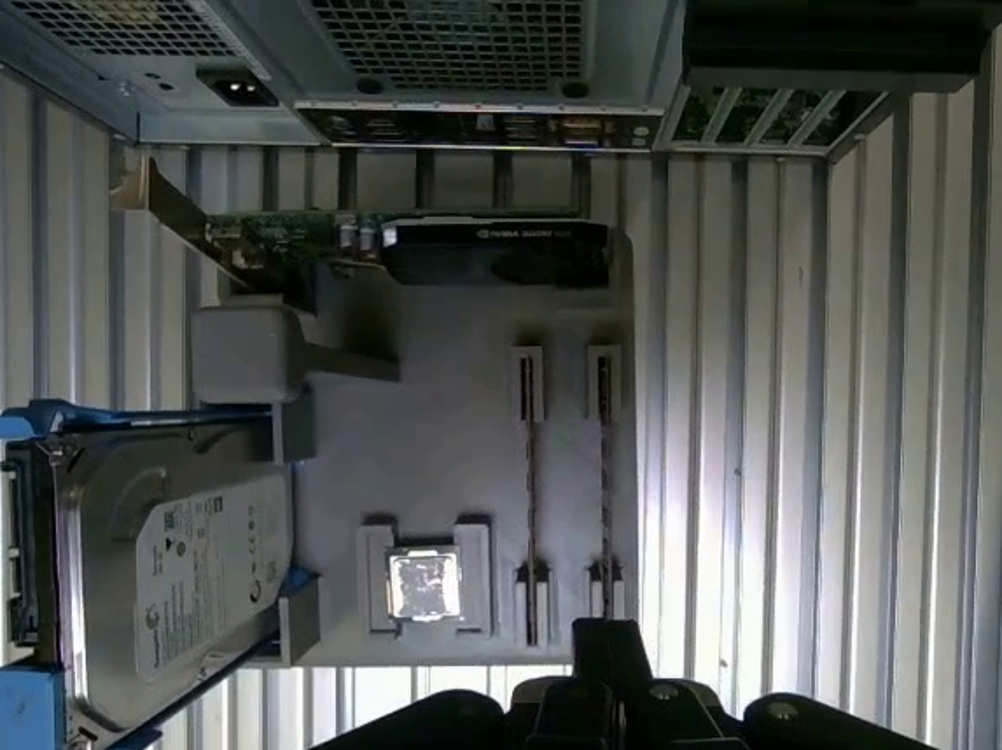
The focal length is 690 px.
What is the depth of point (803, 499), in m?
0.350
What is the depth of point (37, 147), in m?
0.347
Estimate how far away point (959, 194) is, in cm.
34.3
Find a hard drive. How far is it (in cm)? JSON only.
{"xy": [154, 532], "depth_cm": 23.5}
